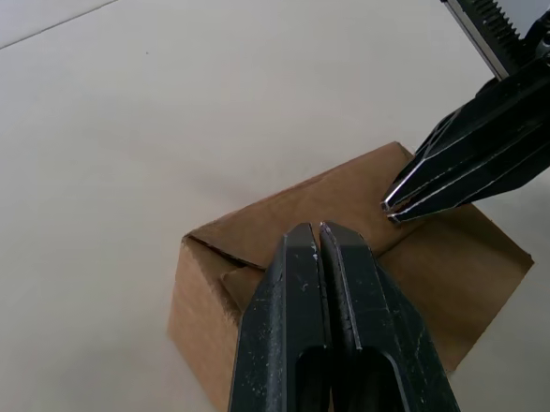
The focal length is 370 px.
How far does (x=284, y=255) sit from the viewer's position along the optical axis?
0.249 feet

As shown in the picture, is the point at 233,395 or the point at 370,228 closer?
the point at 233,395

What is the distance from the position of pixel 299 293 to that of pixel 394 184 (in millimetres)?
69

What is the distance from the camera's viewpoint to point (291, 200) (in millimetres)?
116

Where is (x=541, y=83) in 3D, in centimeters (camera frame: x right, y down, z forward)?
(8.2, -3.8, 11.1)

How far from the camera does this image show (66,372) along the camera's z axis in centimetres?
11.9

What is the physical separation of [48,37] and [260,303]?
24.2 cm

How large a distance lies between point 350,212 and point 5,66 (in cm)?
20.6

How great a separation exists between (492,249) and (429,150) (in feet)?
0.142

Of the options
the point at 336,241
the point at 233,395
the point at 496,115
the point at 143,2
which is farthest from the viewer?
the point at 143,2

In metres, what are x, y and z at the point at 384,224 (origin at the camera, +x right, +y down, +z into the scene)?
(0.035, 0.006, 0.118)

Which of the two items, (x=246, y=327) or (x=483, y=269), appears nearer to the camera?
(x=246, y=327)

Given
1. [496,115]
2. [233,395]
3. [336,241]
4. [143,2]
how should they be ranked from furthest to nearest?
[143,2]
[496,115]
[336,241]
[233,395]

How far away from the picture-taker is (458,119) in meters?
0.114

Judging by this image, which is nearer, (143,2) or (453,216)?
(453,216)

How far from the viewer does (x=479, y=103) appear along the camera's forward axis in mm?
116

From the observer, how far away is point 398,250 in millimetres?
114

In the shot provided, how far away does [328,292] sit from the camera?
0.227ft

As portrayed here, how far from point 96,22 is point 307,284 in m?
0.263

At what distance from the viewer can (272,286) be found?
69 mm

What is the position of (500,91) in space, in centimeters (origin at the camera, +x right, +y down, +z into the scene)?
(7.2, -3.7, 11.6)

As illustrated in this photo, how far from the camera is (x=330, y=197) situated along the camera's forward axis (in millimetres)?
120

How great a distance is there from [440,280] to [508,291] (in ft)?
0.085
